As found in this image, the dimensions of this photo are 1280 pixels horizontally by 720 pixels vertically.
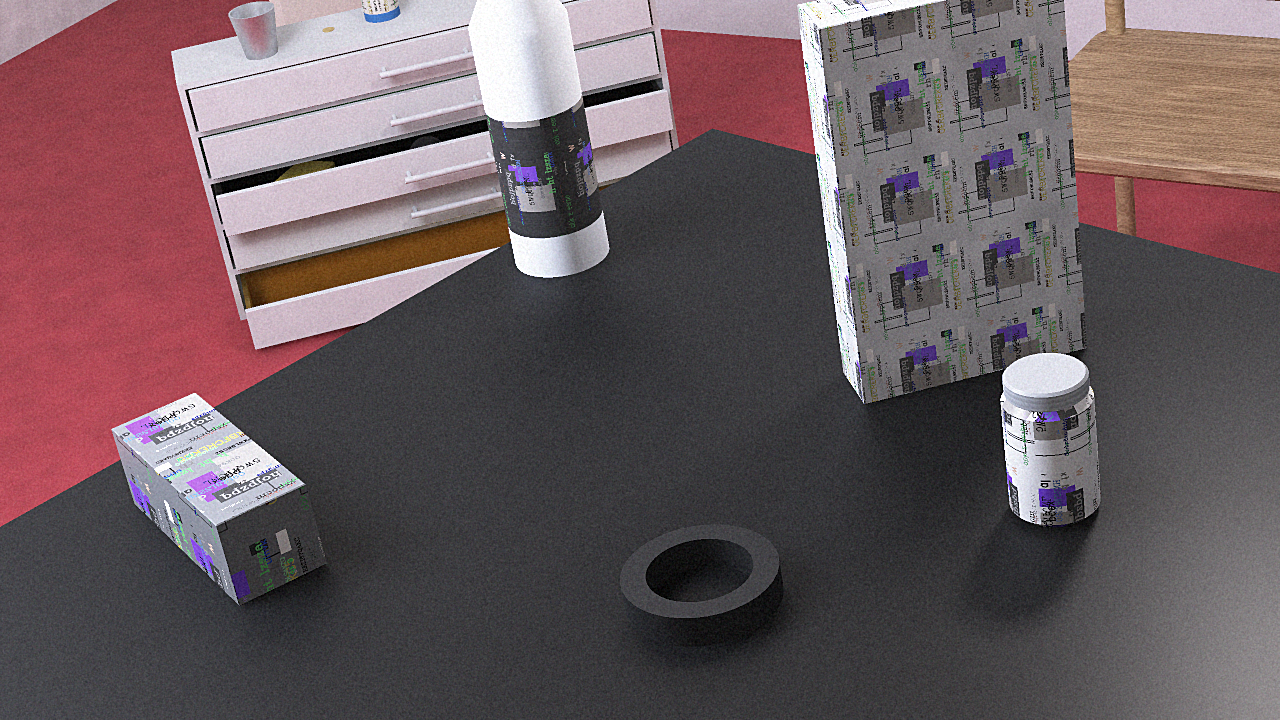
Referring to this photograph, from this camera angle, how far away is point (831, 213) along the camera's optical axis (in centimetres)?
173.4

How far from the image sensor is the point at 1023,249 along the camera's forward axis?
1.752 meters

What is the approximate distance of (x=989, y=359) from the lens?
179.1cm

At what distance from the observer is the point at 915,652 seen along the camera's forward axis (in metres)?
1.500

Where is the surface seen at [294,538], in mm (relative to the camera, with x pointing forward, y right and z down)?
(1679, -256, 132)

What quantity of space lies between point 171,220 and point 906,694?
10.297 feet

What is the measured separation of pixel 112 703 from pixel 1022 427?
2.175 feet

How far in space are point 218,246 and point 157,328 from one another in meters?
0.311

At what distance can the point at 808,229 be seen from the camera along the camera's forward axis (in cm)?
206.7

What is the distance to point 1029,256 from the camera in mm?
1756

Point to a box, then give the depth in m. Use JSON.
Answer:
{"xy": [945, 185], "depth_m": 1.712}

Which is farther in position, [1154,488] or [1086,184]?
[1086,184]

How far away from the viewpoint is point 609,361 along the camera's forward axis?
190.9 centimetres

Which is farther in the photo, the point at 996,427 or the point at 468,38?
the point at 468,38

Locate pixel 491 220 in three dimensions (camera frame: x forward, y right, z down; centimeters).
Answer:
(400.2, -26.2, -24.6)

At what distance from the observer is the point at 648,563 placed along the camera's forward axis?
1.595 metres

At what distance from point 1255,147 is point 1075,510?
4.720 ft
